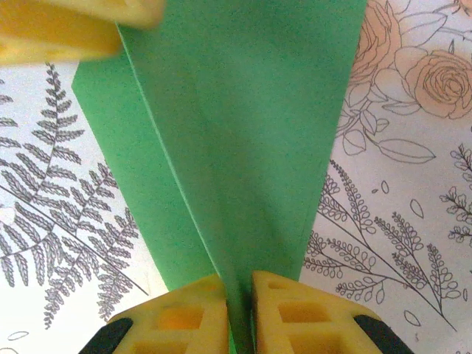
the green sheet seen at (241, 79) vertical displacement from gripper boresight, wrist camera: up: 6 centimeters
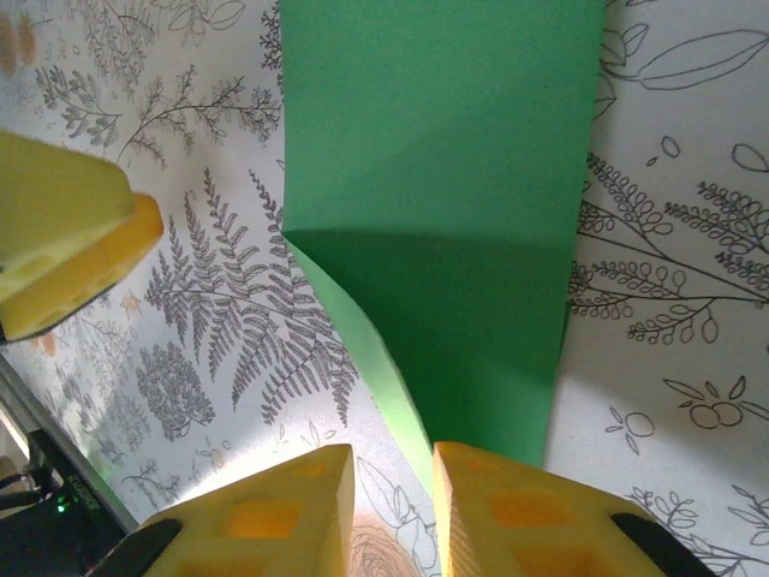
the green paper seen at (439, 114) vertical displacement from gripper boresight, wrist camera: up: 6 centimeters
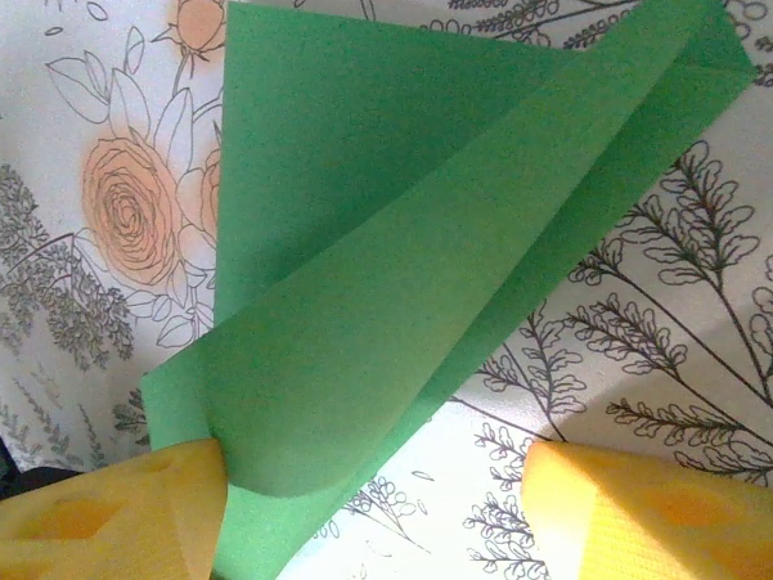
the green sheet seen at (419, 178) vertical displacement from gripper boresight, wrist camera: up: 5 centimeters
